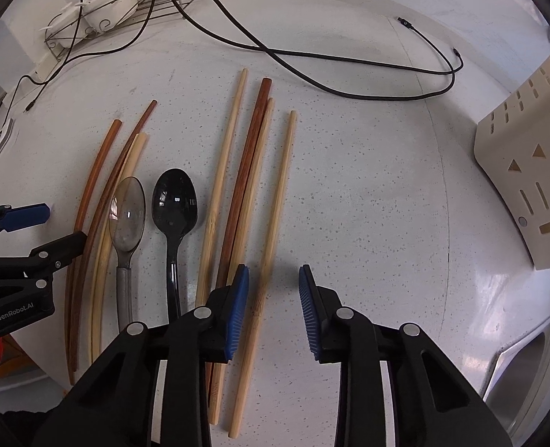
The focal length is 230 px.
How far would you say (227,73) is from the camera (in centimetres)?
16.4

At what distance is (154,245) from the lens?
133 millimetres

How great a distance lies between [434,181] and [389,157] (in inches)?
1.83

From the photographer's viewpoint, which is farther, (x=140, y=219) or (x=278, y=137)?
(x=278, y=137)

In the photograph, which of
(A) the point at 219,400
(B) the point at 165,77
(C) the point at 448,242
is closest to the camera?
(A) the point at 219,400

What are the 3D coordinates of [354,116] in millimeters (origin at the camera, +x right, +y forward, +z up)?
(63, 157, 84)

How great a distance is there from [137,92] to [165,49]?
2.76 inches

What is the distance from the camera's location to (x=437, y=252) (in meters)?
0.138

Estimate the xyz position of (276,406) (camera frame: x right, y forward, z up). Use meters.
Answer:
(0.001, 0.114, -0.123)

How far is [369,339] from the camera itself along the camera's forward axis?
6.4 cm

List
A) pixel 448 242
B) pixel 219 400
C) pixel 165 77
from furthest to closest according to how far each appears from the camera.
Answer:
pixel 165 77 > pixel 448 242 > pixel 219 400

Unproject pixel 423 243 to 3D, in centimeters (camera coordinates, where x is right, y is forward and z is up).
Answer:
(10.9, 13.9, -1.5)

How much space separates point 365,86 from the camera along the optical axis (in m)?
0.166

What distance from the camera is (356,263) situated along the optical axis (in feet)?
0.443

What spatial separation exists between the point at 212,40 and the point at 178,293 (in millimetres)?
244

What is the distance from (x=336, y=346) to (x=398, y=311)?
90mm

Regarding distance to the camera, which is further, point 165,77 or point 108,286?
point 165,77

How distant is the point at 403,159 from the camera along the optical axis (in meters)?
0.152

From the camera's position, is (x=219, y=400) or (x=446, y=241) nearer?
(x=219, y=400)

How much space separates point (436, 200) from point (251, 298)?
0.157 meters

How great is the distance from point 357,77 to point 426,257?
16.7 centimetres

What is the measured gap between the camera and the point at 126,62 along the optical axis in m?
0.170

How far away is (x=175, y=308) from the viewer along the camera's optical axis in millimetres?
119
